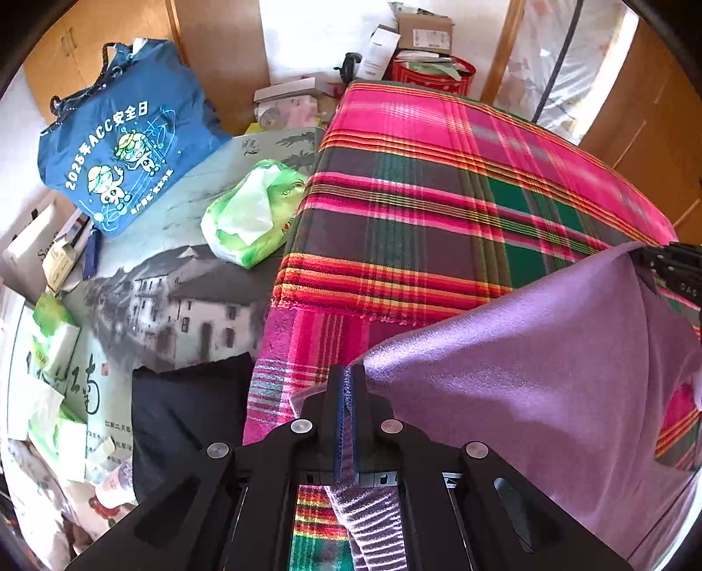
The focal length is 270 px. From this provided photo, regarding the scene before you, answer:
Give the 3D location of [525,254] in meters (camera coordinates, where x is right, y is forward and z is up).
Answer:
(0.131, 0.169, 0.036)

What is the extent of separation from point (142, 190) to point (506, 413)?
0.501 metres

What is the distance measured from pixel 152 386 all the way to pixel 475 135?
414mm

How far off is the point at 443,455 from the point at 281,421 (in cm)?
8.9

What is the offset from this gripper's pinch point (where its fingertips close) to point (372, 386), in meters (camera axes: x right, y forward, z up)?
(0.010, -0.015, -0.002)

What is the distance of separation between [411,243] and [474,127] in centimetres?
20.1

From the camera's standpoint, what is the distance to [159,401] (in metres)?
0.195

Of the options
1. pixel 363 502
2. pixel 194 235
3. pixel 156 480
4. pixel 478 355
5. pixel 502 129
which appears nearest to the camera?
pixel 363 502

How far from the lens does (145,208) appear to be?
334 millimetres

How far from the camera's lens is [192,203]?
33.8 cm

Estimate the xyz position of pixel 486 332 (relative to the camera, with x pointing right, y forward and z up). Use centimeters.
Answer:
(6.8, 12.2, -1.5)

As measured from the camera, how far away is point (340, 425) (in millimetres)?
78

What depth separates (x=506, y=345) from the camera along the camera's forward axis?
4.75 inches

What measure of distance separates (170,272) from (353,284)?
274 millimetres

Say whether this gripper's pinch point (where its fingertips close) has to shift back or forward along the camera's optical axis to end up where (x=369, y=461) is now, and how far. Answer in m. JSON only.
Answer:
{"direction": "back", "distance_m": 0.064}

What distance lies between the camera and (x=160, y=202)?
0.343 m

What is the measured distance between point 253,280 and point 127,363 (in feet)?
0.662

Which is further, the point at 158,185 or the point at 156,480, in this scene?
the point at 158,185

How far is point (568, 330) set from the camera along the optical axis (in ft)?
0.416

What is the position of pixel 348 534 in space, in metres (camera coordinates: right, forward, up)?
(-0.001, 0.103, -0.120)

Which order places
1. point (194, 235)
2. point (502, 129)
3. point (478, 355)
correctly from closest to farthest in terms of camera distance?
point (478, 355), point (502, 129), point (194, 235)

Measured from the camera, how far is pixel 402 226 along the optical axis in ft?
0.563

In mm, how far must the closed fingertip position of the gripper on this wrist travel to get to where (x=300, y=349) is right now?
30

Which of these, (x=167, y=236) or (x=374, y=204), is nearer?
(x=374, y=204)

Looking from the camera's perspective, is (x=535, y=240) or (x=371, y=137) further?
(x=371, y=137)

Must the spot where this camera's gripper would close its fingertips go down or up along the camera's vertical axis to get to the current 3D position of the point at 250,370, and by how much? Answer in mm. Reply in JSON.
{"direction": "down", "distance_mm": 29}

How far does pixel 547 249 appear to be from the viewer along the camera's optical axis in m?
0.173
